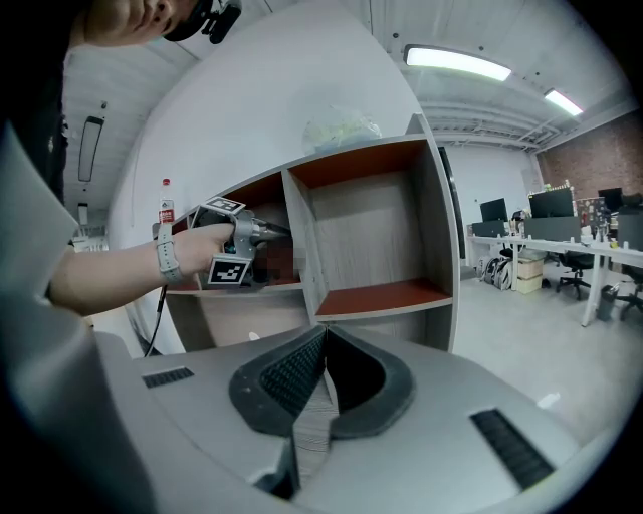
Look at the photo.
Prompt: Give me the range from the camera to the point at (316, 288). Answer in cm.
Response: 30.5 centimeters

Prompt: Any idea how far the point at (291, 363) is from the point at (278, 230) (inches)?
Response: 9.8 inches

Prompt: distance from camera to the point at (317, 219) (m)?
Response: 0.376 meters

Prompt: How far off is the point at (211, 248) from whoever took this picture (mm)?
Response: 194 millimeters

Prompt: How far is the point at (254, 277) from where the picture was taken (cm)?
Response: 25.7 centimeters

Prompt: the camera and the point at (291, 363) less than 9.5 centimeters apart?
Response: yes

